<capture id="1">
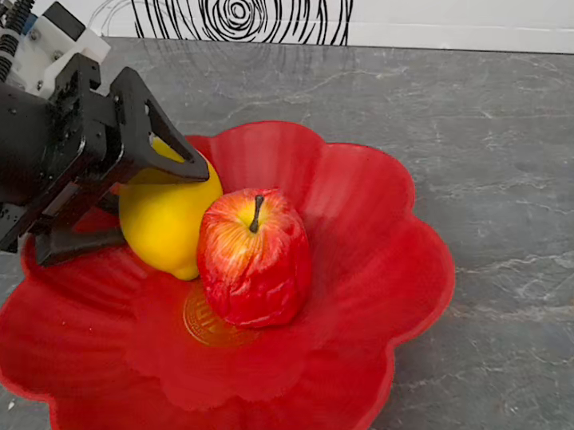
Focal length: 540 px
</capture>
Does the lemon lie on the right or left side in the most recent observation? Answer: left
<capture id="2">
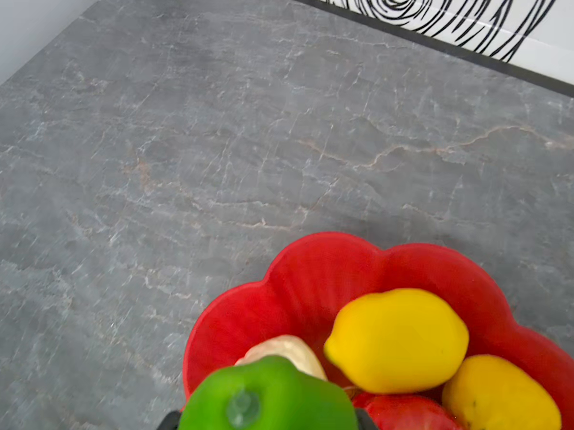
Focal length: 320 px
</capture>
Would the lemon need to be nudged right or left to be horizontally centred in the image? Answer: left
